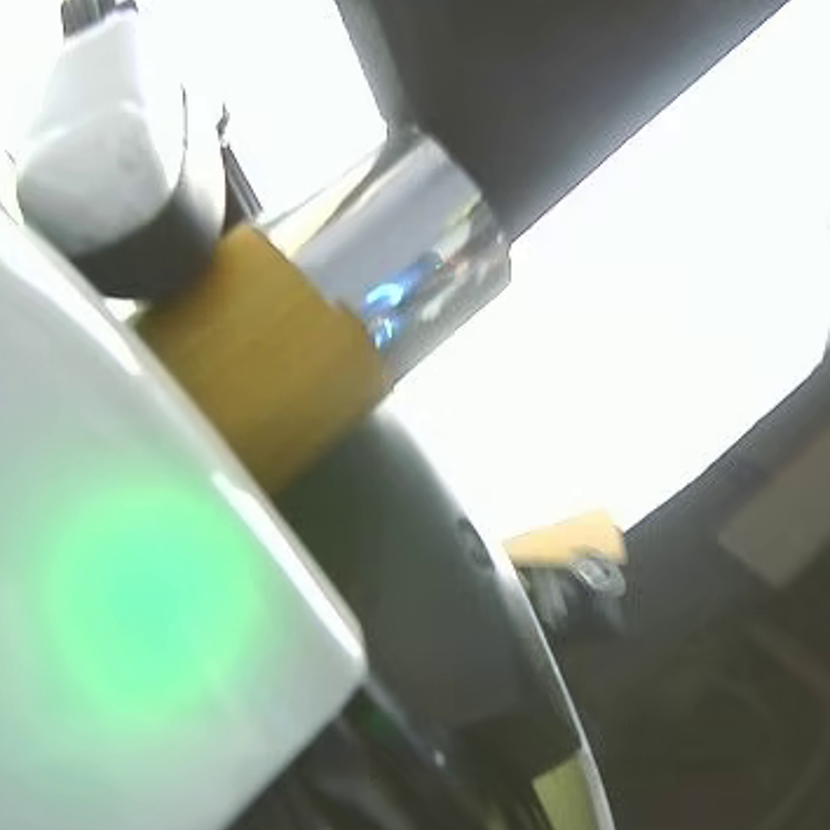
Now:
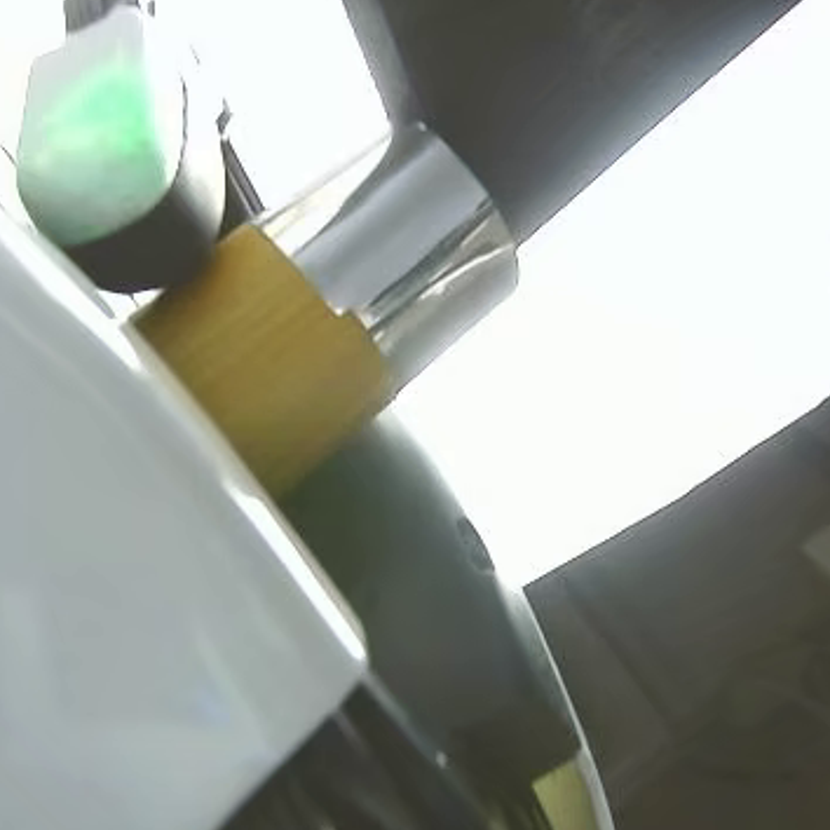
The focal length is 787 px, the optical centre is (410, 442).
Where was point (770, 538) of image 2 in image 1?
[683, 530]
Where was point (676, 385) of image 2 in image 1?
[696, 353]
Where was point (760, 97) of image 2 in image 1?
[808, 27]
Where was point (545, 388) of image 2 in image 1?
[577, 360]
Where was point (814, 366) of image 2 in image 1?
[812, 329]
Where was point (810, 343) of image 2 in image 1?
[812, 303]
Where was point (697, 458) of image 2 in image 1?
[705, 433]
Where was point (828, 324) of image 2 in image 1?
[829, 283]
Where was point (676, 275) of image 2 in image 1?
[711, 228]
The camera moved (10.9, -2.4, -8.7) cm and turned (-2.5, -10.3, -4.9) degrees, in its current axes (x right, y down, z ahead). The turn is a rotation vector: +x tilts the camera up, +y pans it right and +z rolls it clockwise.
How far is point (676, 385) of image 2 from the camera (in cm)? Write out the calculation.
Same point in image 1: (696, 353)
Lens distortion: small
Corrected for the turn = (696, 353) rotated by (2.5, 10.3, 4.9) degrees = (880, 342)
Disparity in x = 880 - 676 = 204 px
Pixels from centre = 880 - 410 = 470 px
Depth = (focal length · move right - pixels from centre · move ahead) / disparity = (787 · 10.9 - 470 · (-8.7)) / 204 = (8578.3 - (-4089)) / 204 = 12667.3 / 204 = 62.1 cm
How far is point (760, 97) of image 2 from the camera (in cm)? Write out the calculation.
Same point in image 1: (808, 27)
Lens distortion: too large to triangulate
Depth by eye ≈ 46.1 cm
